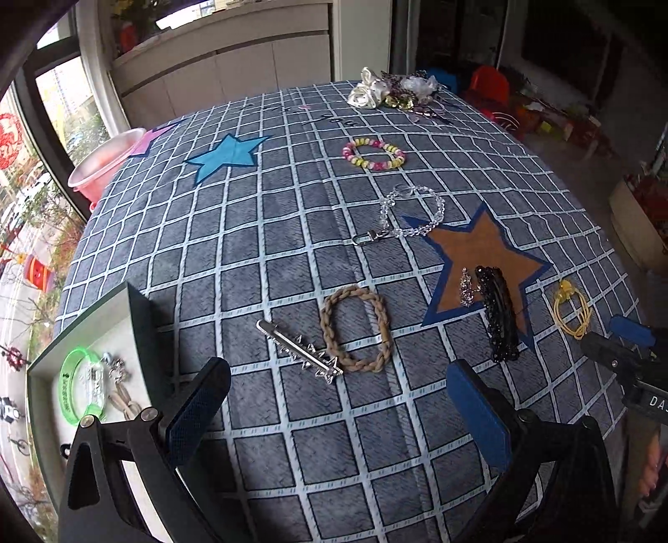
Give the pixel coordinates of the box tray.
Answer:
(138, 318)

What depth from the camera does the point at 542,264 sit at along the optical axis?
0.650ft

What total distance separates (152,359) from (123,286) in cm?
7.0

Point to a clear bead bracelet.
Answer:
(413,213)

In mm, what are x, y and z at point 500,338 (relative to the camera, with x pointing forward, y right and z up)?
(159, 120, -39)

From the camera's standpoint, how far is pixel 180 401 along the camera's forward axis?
6.9cm

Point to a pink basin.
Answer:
[105, 163]

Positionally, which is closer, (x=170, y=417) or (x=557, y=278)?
(x=170, y=417)

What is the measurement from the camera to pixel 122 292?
0.159 metres

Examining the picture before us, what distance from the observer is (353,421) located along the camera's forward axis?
142 millimetres

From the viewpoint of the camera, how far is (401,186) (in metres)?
0.244

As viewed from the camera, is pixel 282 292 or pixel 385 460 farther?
pixel 282 292

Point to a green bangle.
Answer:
[82, 384]

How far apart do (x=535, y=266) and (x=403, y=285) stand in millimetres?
146

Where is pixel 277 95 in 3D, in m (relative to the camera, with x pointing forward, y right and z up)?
(0.427, -0.127, 0.404)

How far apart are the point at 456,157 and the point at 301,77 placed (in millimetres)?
1230

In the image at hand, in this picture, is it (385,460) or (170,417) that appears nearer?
(170,417)

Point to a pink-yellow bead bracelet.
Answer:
(374,154)

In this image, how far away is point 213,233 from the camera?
222mm

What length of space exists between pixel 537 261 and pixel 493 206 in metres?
0.079

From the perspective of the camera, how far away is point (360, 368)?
155 millimetres

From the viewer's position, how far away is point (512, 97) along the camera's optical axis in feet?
4.517

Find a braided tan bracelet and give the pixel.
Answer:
(355, 330)
